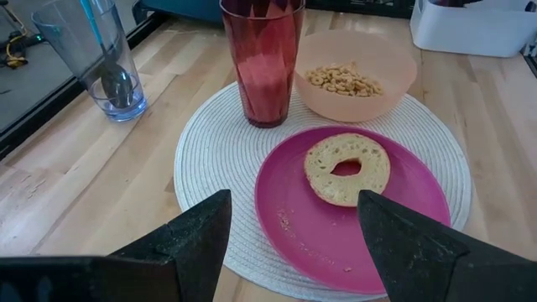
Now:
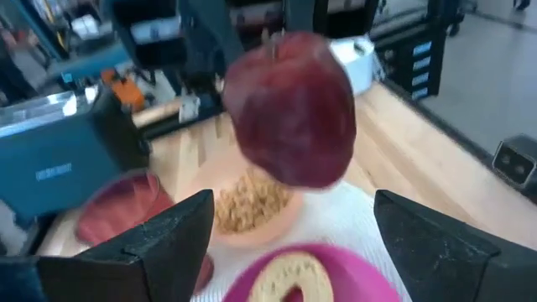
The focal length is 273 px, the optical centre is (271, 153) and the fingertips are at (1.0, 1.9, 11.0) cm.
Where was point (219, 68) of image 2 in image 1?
out of view
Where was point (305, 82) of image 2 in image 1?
out of view
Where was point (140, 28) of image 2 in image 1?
out of view
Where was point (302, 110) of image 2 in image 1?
out of view
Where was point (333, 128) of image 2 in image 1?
out of view
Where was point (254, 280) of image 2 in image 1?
[322, 139]
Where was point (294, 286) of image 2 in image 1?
[356, 159]
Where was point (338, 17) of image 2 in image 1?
out of view
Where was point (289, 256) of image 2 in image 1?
[361, 138]
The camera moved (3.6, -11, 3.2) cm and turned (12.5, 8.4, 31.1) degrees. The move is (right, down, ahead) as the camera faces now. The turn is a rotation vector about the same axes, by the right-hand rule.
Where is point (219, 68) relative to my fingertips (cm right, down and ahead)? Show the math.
Same point in image 1: out of view, so can't triangulate
Estimated depth ≈ 18.6 cm
Right of the camera = (x − centre x) × depth ÷ focal length = (219 − 271) × 18.6 ÷ 273 = -3.5 cm
Down from the camera = (y − centre y) × depth ÷ focal length = (68 − 153) × 18.6 ÷ 273 = -5.8 cm
From the fingertips = (right, down, depth) − fingertips = (-3.5, -5.8, 18.6) − (1.0, 1.9, 11.0) = (-4.5, -7.7, 7.6) cm
Between the fingers? no
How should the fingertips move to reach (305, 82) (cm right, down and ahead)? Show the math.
Same point in image 1: out of view, so can't triangulate
Estimated depth ≈ 10.0 cm
Right of the camera = (x − centre x) × depth ÷ focal length = (305 − 271) × 10.0 ÷ 273 = 1.2 cm
Down from the camera = (y − centre y) × depth ÷ focal length = (82 − 153) × 10.0 ÷ 273 = -2.6 cm
From the fingertips = (right, down, depth) − fingertips = (1.2, -2.6, 10.0) − (1.0, 1.9, 11.0) = (0.2, -4.5, -1.0) cm
Between the fingers? no
